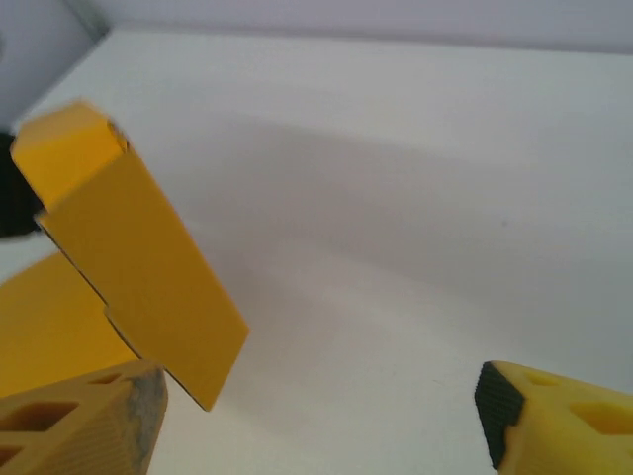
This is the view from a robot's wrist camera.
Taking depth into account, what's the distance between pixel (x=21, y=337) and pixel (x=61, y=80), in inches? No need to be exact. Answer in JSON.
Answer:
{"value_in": 24}
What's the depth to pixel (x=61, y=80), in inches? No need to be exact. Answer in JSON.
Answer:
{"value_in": 27}
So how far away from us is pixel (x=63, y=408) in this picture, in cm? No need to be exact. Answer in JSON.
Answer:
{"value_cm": 7}
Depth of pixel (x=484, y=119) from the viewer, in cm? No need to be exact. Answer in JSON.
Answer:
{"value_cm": 41}
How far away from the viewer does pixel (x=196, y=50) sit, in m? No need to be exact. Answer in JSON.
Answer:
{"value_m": 0.63}
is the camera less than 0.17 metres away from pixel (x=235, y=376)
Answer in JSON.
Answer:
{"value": false}
